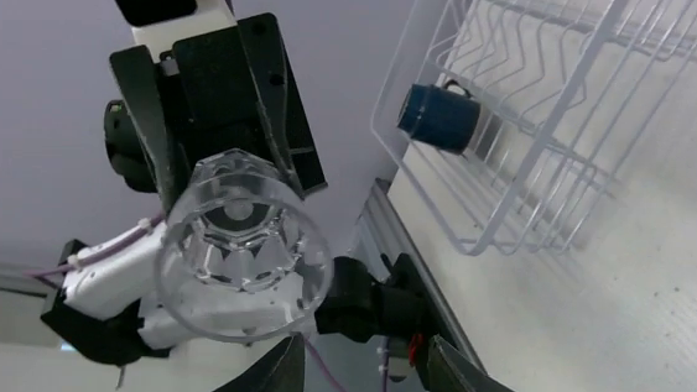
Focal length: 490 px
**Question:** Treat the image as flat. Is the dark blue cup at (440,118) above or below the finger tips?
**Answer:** In the image, the dark blue cup at (440,118) is above the finger tips.

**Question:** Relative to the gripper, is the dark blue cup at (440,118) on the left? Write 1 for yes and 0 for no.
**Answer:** 0

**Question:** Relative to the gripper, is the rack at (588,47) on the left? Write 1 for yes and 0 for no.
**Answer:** 0

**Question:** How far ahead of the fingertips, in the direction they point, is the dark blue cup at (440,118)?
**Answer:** It's 0.383 m.

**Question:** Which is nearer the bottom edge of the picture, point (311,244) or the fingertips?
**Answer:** The fingertips are nearer the bottom of the picture than point (311,244).

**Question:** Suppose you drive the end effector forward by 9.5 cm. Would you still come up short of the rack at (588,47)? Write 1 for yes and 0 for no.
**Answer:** 1

